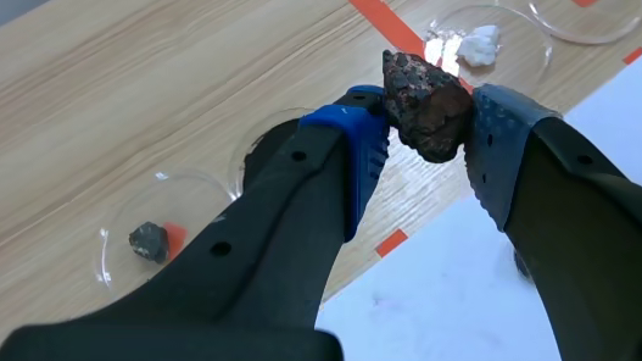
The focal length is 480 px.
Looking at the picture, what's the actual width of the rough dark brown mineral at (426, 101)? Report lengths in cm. 2.9 cm
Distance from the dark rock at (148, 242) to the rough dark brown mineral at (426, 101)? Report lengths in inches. 9.4 in
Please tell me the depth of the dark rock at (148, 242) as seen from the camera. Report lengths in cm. 29.2 cm
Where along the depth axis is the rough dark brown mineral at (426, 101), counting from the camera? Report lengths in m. 0.135 m
